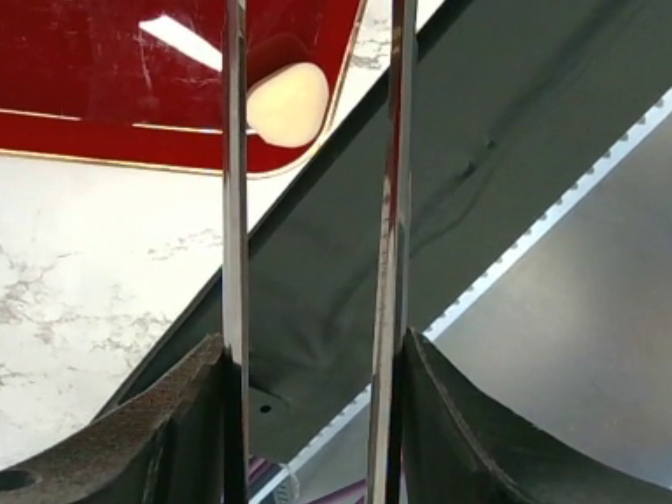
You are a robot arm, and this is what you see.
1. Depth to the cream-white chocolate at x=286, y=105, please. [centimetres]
26.3 centimetres
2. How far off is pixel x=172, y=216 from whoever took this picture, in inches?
11.9 inches
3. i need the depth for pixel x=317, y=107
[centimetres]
26.6 centimetres
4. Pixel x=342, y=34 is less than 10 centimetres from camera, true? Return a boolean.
false
